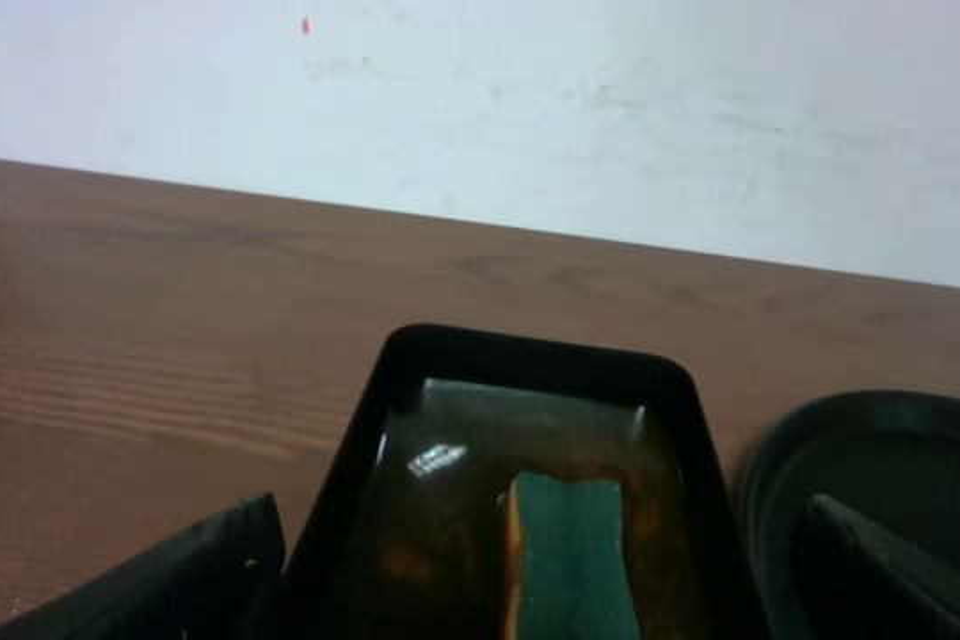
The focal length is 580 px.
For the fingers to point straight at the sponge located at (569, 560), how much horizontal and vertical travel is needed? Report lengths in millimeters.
Right by 14 mm, down by 125 mm.

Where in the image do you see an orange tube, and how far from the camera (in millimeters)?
Not in frame.

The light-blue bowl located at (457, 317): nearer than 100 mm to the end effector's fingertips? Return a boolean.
Light-blue bowl not visible.

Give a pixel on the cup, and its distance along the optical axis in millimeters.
Not in view.

